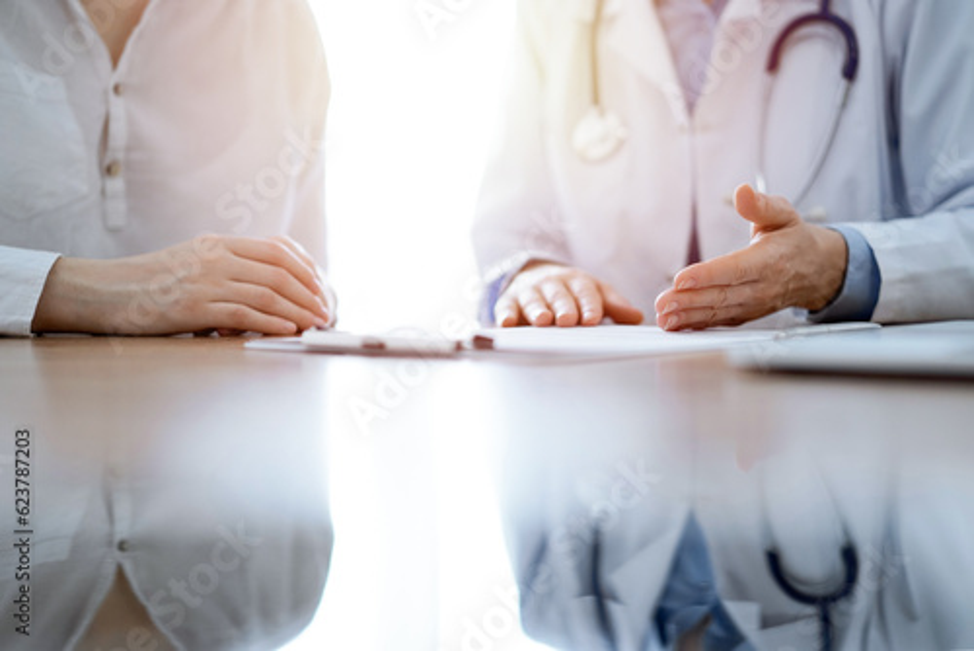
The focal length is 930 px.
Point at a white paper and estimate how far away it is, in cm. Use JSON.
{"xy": [639, 340], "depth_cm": 60.5}
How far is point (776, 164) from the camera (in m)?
1.063
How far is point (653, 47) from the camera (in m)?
1.116
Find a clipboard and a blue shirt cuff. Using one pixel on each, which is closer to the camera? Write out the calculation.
Clipboard: pixel (363, 344), depth ≈ 58.9 cm
Blue shirt cuff: pixel (854, 283), depth ≈ 80.9 cm
Depths: 58.9 < 80.9
Closer: clipboard
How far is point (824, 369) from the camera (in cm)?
48.9
